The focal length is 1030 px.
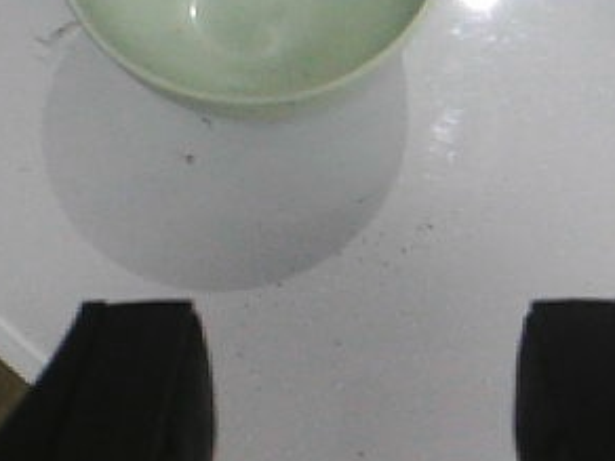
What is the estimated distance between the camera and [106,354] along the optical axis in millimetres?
106

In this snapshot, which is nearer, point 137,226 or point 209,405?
point 209,405

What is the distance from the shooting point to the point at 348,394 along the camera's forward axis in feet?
1.171

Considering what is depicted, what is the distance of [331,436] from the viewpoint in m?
0.353

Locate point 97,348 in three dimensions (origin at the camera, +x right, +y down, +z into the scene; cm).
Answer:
(-2.1, 1.2, 10.7)

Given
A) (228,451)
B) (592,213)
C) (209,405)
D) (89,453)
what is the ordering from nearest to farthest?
1. (89,453)
2. (209,405)
3. (228,451)
4. (592,213)

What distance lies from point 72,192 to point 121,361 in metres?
0.286

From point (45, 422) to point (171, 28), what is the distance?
31.7 cm

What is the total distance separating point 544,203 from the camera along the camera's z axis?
14.87 inches

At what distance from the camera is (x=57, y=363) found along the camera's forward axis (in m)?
0.105

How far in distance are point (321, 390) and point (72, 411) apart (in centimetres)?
26.3

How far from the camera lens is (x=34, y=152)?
1.268ft

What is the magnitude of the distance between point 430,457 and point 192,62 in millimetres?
168

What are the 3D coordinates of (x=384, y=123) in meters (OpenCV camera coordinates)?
(0.029, -0.040, 0.388)

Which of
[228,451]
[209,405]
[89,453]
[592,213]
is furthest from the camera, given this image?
[592,213]

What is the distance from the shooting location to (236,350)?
0.362 m

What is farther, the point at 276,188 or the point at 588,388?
the point at 276,188

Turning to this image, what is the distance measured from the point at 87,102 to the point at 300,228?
0.095 meters

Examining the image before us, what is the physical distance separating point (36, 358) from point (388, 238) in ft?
0.417

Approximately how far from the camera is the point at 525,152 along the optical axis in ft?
1.260

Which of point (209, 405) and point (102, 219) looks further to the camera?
point (102, 219)

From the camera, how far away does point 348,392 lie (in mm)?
357

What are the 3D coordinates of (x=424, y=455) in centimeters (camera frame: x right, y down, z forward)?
(3.8, 7.3, 35.1)
